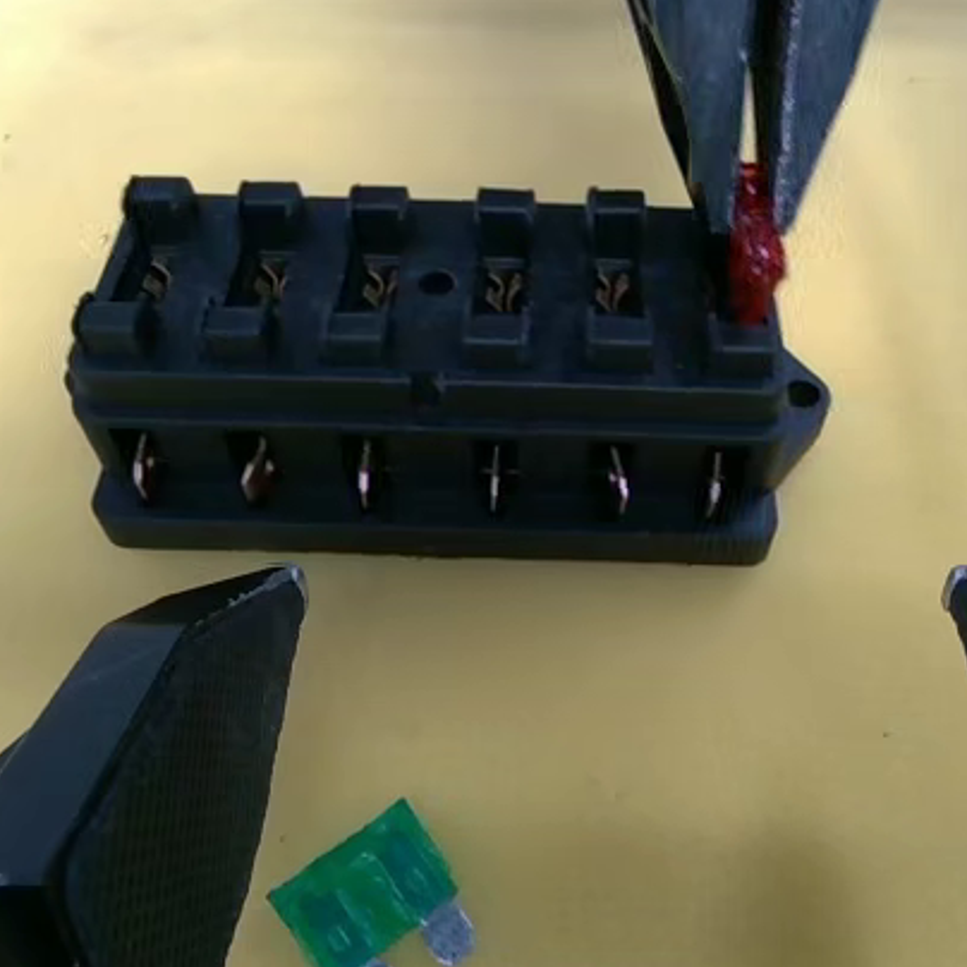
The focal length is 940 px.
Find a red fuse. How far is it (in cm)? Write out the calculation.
Position in the image: (755, 269)
Edge pixels: (755, 163), (755, 324)
Span in pixels = 324 - 163 = 161 px
Physical span ≈ 2.0 cm
Depth = focal length × physical span / span in pixels = 940 × 2.0 / 161 = 11.7 cm
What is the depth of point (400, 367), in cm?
12.0
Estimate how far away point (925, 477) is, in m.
0.142
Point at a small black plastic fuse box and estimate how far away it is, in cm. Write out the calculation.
Position in the image: (515, 376)
Edge pixels: (70, 359), (819, 381)
Span in pixels = √((819 - 70)² + (381 - 359)²) = 749 px
Physical span ≈ 10.2 cm
Depth = focal length × physical span / span in pixels = 940 × 10.2 / 749 = 12.8 cm
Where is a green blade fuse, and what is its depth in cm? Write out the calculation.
Position in the image: (381, 886)
Edge pixels: (316, 965), (449, 871)
Span in pixels = √((449 - 316)² + (965 - 871)²) = 163 px
Physical span ≈ 1.7 cm
Depth = focal length × physical span / span in pixels = 940 × 1.7 / 163 = 9.8 cm
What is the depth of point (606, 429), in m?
0.120
